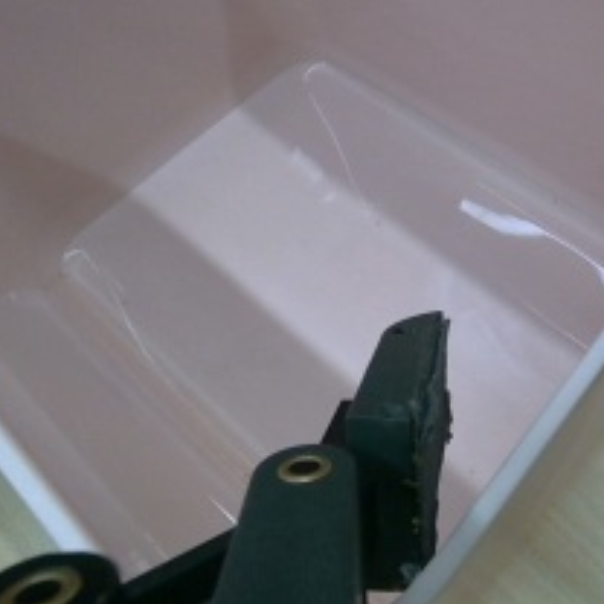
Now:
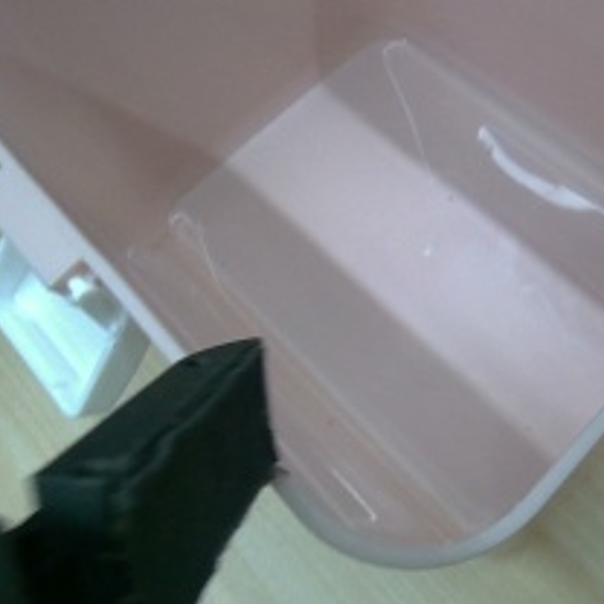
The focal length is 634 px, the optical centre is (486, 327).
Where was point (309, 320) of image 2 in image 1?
[226, 362]
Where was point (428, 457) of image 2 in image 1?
hidden
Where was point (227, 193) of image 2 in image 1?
[134, 226]
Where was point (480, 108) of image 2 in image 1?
[412, 131]
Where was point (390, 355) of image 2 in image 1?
[317, 397]
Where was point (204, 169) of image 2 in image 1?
[108, 202]
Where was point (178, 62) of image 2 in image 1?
[69, 83]
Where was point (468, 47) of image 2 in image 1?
[394, 68]
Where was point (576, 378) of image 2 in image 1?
[520, 413]
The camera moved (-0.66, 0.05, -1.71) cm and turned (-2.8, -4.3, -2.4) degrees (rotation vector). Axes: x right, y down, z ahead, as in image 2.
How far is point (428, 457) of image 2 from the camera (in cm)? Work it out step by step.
In image 1: hidden, so can't triangulate
Estimated depth ≈ 22.8 cm
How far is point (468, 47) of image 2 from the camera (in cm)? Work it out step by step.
In image 1: (394, 68)
Lens distortion: small
With the camera's turn undone = (394, 68) rotated by (2.8, 4.3, 2.4) degrees = (452, 30)
Shift in y = 30 - 47 = -17 px
Pixels from centre = 30 - 327 = -297 px
Depth = (focal length * move down - pixels from centre * move ahead) / shift = (634 * 0.05 - (-297) * (-1.71)) / (-17) = (31.7 - 507.87) / (-17) = -476.17 / (-17) = 28.0 cm
